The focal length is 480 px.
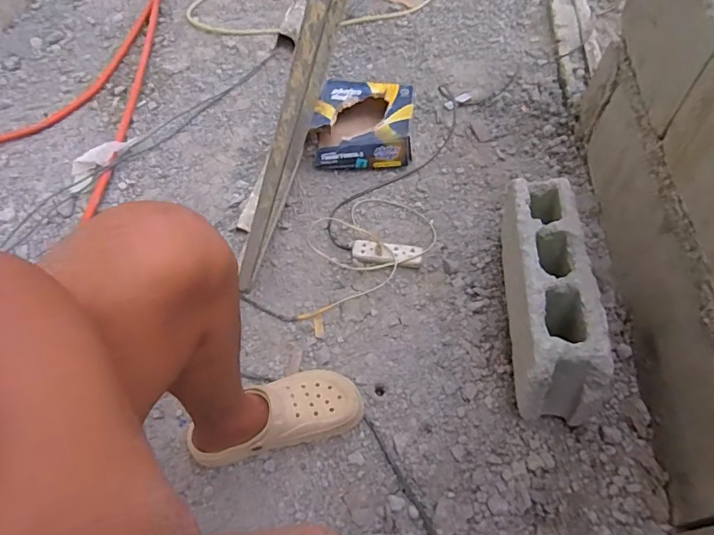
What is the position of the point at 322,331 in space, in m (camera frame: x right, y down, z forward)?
(-0.069, 0.127, 0.936)

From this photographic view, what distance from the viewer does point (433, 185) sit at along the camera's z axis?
1195 mm

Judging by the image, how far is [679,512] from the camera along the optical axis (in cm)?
69.5

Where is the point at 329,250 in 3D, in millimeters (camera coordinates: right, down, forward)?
(-62, -39, 1067)

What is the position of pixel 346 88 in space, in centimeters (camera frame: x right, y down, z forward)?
(-3.3, -50.5, 134.4)

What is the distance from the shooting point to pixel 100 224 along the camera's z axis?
1.195 feet

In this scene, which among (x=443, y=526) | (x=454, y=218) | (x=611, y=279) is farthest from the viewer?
(x=454, y=218)

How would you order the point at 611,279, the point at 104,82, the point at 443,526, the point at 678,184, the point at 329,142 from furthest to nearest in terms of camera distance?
the point at 104,82 → the point at 329,142 → the point at 611,279 → the point at 678,184 → the point at 443,526

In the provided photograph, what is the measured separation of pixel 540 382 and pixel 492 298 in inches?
12.45

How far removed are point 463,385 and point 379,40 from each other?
4.290ft

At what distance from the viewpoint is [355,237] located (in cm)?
107.5

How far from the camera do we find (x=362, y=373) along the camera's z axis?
87.8 cm

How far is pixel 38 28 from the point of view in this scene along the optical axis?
5.833 feet

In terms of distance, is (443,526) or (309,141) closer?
(443,526)

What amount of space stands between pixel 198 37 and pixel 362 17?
1.953 ft

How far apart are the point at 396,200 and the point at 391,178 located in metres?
0.077

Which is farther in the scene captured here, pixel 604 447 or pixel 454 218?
pixel 454 218

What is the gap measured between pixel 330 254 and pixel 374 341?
23.8 centimetres

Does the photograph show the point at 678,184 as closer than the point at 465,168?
Yes

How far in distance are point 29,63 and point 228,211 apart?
1.200 meters

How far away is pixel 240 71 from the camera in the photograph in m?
1.526

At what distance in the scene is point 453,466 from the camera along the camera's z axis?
772 mm

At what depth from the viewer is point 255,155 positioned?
4.190 feet
